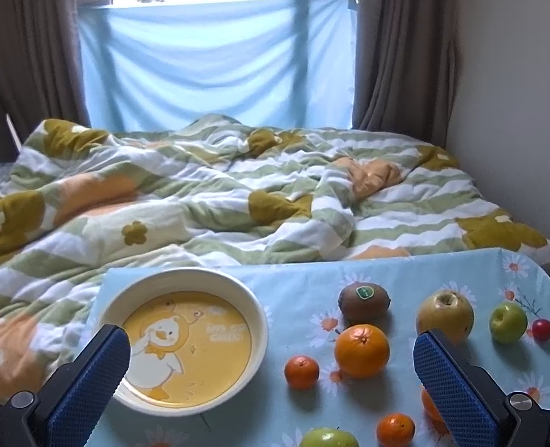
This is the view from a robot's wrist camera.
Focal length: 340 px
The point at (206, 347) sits 357 mm from the camera.
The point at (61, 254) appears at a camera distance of 707 mm.
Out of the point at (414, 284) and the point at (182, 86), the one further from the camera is the point at (182, 86).
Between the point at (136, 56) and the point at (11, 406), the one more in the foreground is the point at (11, 406).
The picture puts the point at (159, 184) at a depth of 967 mm.
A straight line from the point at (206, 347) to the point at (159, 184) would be 714 mm long.
